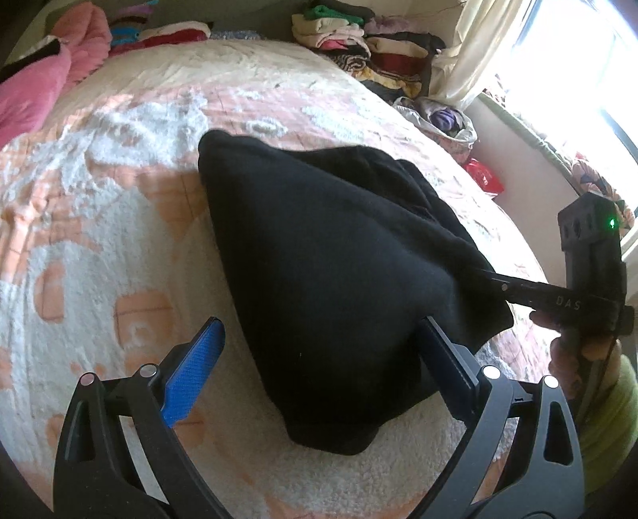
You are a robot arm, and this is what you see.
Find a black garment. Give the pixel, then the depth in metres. (319, 256), 0.125 m
